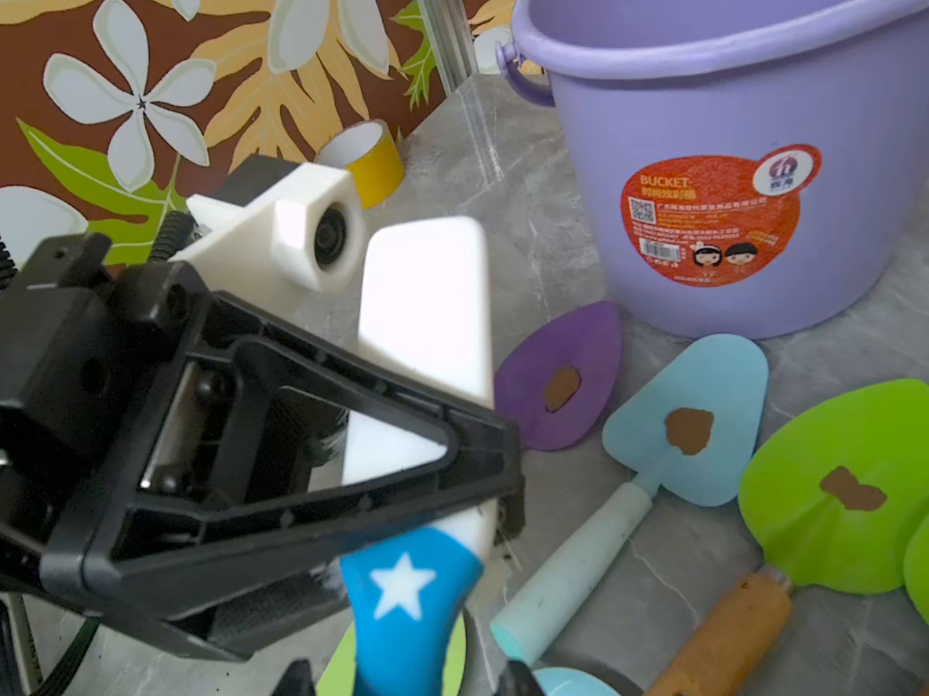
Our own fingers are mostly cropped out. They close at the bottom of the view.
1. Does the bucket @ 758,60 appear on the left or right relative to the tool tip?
Looks like right.
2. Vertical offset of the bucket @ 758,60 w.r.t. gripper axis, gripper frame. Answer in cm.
Looks like 10.1 centimetres up.
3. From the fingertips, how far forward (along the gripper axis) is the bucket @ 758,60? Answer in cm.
Roughly 14.3 centimetres.
